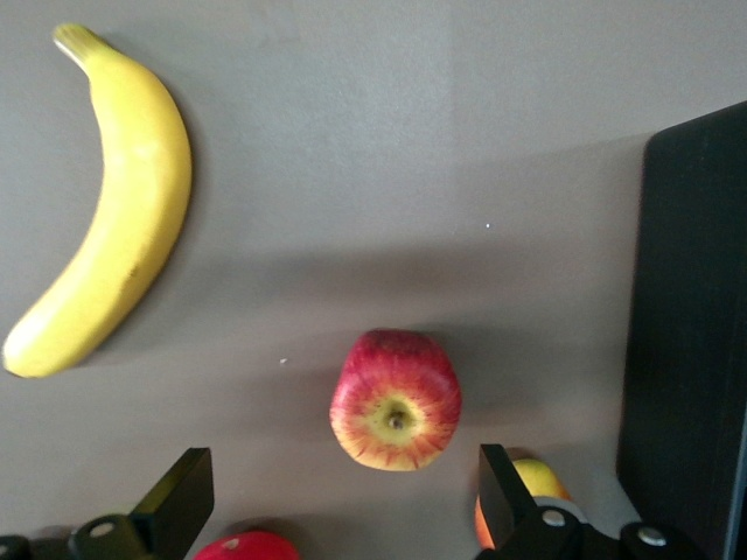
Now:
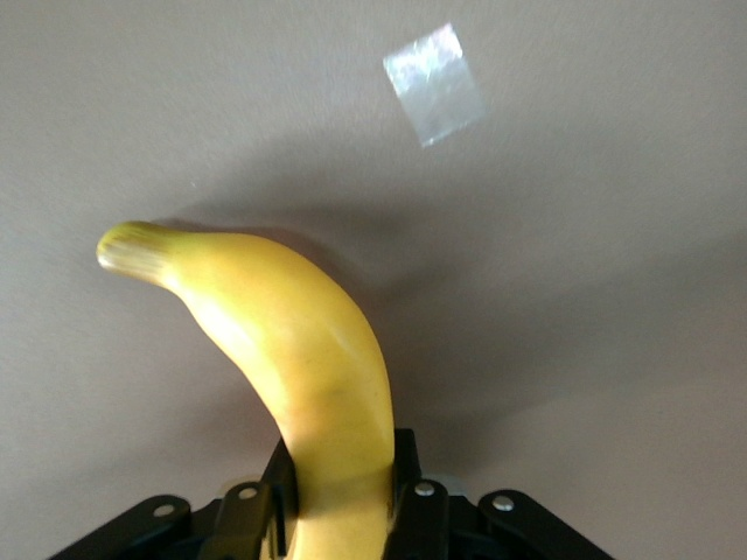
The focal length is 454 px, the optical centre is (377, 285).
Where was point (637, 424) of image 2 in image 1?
[369, 283]
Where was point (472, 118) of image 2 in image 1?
[290, 37]
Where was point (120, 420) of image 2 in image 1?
[23, 174]
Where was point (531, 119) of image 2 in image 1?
[327, 48]
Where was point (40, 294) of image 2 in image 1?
out of view
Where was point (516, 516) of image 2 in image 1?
on the gripper
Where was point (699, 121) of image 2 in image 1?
[432, 80]
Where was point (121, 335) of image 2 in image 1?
[40, 114]
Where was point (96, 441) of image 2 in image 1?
[3, 185]
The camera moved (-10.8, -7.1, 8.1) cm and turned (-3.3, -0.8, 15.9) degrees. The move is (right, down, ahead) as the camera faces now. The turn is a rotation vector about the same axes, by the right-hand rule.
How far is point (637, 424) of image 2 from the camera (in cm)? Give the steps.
Match in image 1: (369, 283)
Lens distortion: small
With the camera's turn undone = (369, 283) rotated by (3.3, 0.8, -15.9) degrees = (371, 259)
Shift in x = 371 - 637 = -266 px
Pixels from centre = 371 - 377 = -6 px
Depth = (focal length · move right - pixels from centre · move ahead) / shift = (454 · (-10.8) - (-6) · 8.1) / (-266) = (-4903.2 - (-48.6)) / (-266) = -4854.6 / (-266) = 18.3 cm
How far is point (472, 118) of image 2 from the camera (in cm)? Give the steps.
Match in image 1: (290, 37)
Lens distortion: small
With the camera's turn undone = (290, 37) rotated by (3.3, 0.8, -15.9) degrees = (224, 37)
Shift in x = 224 - 472 = -248 px
Pixels from centre = 224 - 377 = -153 px
Depth = (focal length · move right - pixels from centre · move ahead) / shift = (454 · (-10.8) - (-153) · 8.1) / (-248) = (-4903.2 - (-1239.3)) / (-248) = -3663.9 / (-248) = 14.8 cm
